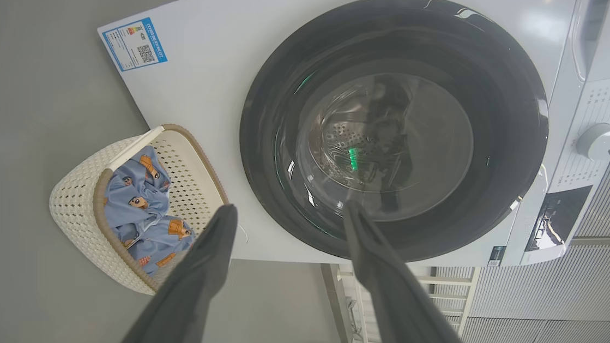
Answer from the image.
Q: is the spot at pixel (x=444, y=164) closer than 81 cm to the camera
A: yes
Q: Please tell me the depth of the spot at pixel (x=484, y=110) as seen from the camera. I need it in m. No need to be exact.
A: about 0.39 m
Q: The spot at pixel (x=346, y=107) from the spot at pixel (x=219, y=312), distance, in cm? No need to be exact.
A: about 65 cm
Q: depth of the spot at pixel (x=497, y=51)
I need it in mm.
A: about 324 mm
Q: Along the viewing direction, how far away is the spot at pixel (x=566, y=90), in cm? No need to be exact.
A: about 36 cm
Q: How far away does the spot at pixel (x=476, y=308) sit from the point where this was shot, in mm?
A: about 1775 mm
